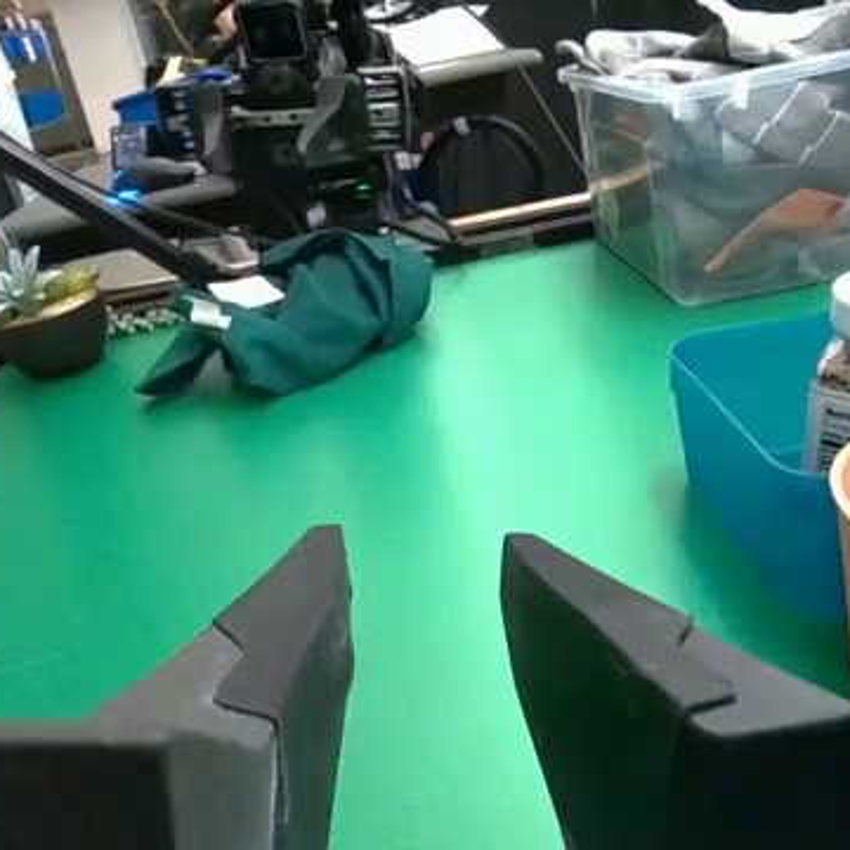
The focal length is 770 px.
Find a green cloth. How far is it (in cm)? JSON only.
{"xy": [352, 279], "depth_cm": 57.7}
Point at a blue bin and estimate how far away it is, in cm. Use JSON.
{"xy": [740, 367], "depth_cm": 35.0}
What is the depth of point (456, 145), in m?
1.560
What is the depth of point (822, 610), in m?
0.273
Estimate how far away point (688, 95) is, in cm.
46.5
